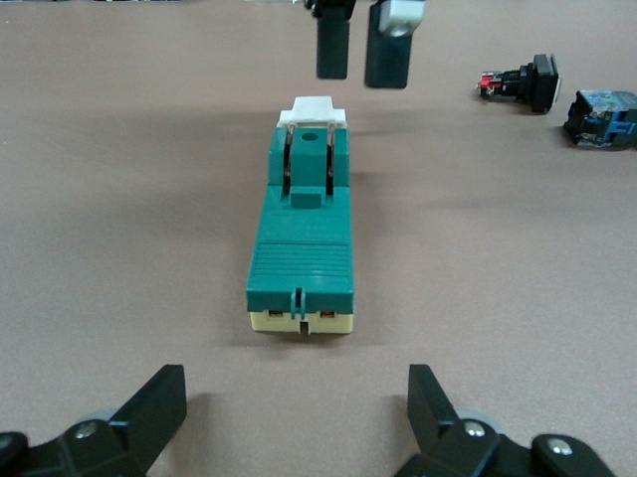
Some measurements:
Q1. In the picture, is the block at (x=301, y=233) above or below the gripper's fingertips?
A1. above

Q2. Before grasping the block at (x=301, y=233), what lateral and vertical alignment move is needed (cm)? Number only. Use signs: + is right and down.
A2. 0.1, -6.6

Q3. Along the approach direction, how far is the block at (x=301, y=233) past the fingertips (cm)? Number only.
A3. 1.5

